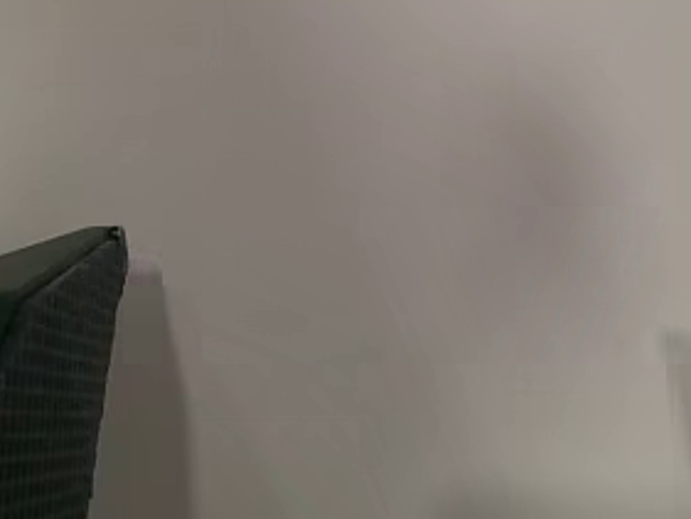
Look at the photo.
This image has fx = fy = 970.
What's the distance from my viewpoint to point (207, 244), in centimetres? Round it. 12
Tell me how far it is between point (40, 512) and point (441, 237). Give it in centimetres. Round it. 7
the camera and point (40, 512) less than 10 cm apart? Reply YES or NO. YES
